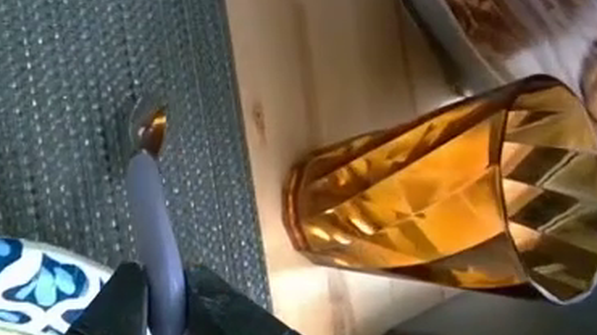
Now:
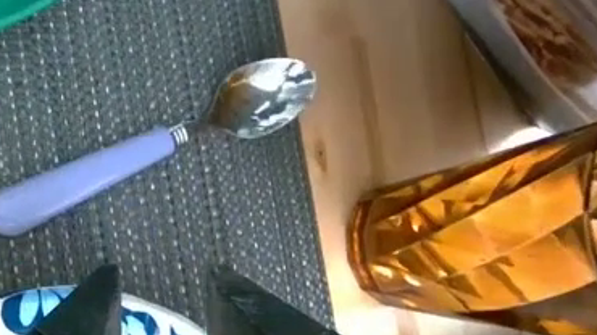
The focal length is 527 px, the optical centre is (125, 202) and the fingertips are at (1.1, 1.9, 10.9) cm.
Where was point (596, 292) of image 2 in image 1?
[502, 244]
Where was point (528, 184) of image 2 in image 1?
[447, 142]
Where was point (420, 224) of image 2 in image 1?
[347, 181]
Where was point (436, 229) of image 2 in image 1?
[364, 188]
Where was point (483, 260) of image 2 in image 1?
[404, 216]
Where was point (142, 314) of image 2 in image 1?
[71, 267]
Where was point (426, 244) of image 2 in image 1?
[354, 202]
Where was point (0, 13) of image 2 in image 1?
out of view
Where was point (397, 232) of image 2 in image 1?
[329, 192]
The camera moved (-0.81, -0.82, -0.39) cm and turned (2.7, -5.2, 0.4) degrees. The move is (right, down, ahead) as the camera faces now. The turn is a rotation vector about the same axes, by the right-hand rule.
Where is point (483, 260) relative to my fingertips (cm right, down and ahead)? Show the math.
Same point in image 1: (404, 216)
Lens distortion: small
Corrected for the turn = (404, 216) rotated by (-2.7, 5.2, -0.4) degrees = (469, 240)
Disparity in y = 240 − 260 = -20 px
Pixels from centre = 240 − 202 = 38 px
Depth = (focal length × move down − pixels from centre × move ahead) / disparity = (527 × (-0.82) − 38 × (-0.39)) / (-20) = (-432.14 − (-14.82)) / (-20) = -417.32 / (-20) = 20.9 cm
Right of the camera = (x − centre x) × depth / focal length = (483 − 125) × 20.9 / 527 = 14.2 cm
Down from the camera = (y − centre y) × depth / focal length = (260 − 202) × 20.9 / 527 = 2.3 cm
Offset = (right, down, depth) − fingertips = (14.2, 2.3, 20.9) − (1.1, 1.9, 10.9) = (13.1, 0.4, 10.0) cm
Between the fingers? no
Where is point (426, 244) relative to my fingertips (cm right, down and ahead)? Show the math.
Same point in image 1: (354, 202)
Lens distortion: small
Corrected for the turn = (354, 202) rotated by (-2.7, 5.2, -0.4) degrees = (414, 226)
Disparity in y = 226 − 244 = -18 px
Pixels from centre = 226 − 202 = 24 px
Depth = (focal length × move down − pixels from centre × move ahead) / disparity = (527 × (-0.82) − 24 × (-0.39)) / (-18) = (-432.14 − (-9.36)) / (-18) = -422.78 / (-18) = 23.5 cm
Right of the camera = (x − centre x) × depth / focal length = (426 − 125) × 23.5 / 527 = 13.4 cm
Down from the camera = (y − centre y) × depth / focal length = (244 − 202) × 23.5 / 527 = 1.9 cm
Offset = (right, down, depth) − fingertips = (13.4, 1.9, 23.5) − (1.1, 1.9, 10.9) = (12.3, 0.0, 12.6) cm
Between the fingers? no
